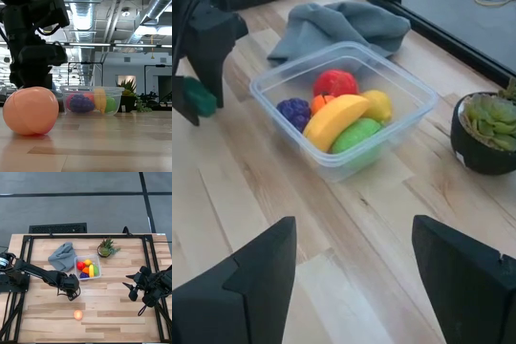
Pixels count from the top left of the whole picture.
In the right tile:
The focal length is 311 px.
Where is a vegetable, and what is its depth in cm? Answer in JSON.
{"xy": [199, 96], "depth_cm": 37.3}
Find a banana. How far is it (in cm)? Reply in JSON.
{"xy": [336, 117], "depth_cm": 33.3}
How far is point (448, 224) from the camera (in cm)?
32.6
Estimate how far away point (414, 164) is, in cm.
37.7
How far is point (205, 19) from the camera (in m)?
0.311
